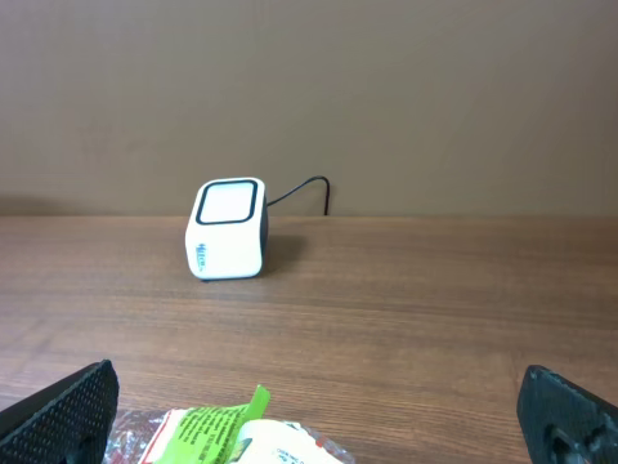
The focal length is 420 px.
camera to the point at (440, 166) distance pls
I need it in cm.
57.6
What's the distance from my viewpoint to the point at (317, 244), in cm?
56.2
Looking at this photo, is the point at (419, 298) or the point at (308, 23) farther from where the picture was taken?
point at (308, 23)
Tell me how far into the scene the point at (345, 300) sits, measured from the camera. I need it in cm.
44.2
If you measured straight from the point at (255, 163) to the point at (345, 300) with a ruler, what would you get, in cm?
28.8
